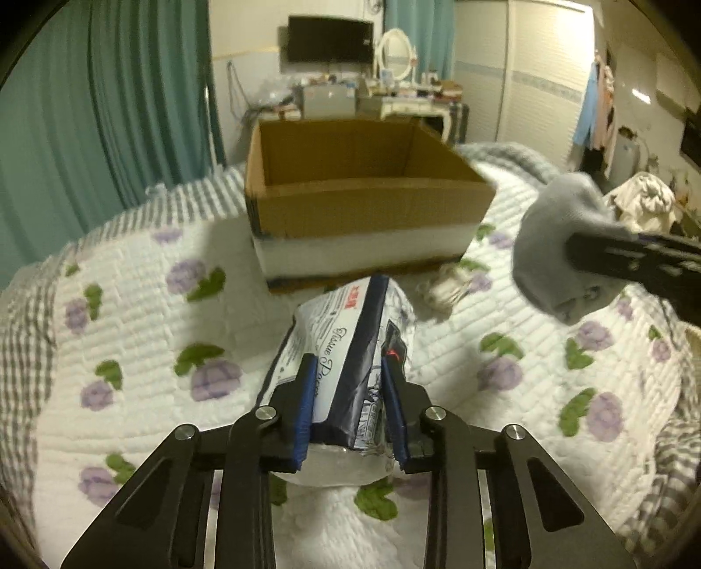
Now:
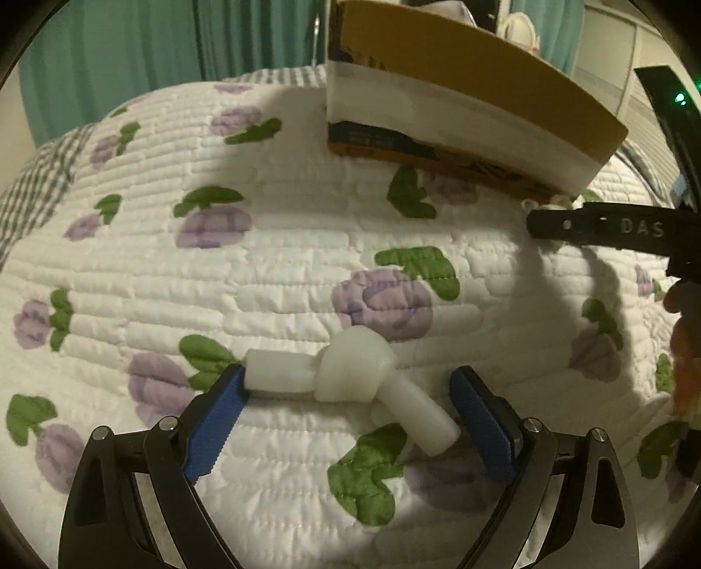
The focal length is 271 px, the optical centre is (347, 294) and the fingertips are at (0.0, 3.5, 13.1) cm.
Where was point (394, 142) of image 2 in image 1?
[315, 277]
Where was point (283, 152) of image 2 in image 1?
[236, 301]
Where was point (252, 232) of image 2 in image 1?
[244, 376]
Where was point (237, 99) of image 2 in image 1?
[177, 249]
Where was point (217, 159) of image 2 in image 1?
[188, 319]
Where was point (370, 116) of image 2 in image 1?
[294, 271]
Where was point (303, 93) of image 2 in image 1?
[227, 226]
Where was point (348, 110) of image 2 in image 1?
[278, 269]
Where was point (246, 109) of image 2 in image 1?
[189, 261]
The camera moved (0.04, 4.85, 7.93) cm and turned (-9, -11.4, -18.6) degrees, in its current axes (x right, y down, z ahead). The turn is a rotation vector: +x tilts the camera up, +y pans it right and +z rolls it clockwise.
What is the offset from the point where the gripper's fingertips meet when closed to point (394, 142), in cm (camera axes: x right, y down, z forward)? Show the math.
In image 1: (315, 277)
Lens distortion: too large to triangulate
Depth by eye ≈ 15.6 cm
Right of the camera ≈ 3.1 cm
Down from the camera ≈ -10.0 cm
Offset = (right, down, depth) - fingertips = (3.1, -10.0, 15.6) - (0.0, 3.5, 13.1) = (3.1, -13.5, 2.5) cm
Between the fingers? no
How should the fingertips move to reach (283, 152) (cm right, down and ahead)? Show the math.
In image 1: (236, 301)
Lens distortion: too large to triangulate
Depth by eye ≈ 18.0 cm
Right of the camera ≈ -4.9 cm
Down from the camera ≈ -10.7 cm
Offset = (right, down, depth) - fingertips = (-4.9, -10.7, 18.0) - (0.0, 3.5, 13.1) = (-4.9, -14.2, 4.9) cm
Between the fingers? no
